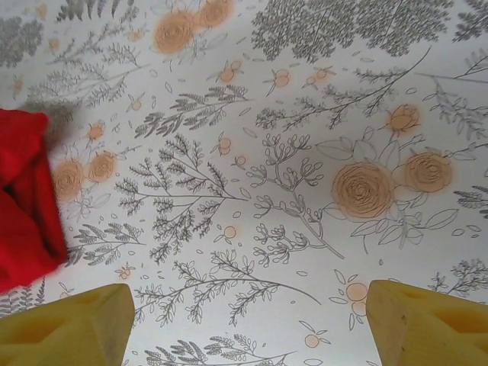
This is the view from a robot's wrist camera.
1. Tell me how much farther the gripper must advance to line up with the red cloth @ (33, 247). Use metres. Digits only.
0.125
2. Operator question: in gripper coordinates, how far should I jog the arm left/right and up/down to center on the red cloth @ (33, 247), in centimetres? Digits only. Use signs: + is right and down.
-17.2, 7.6
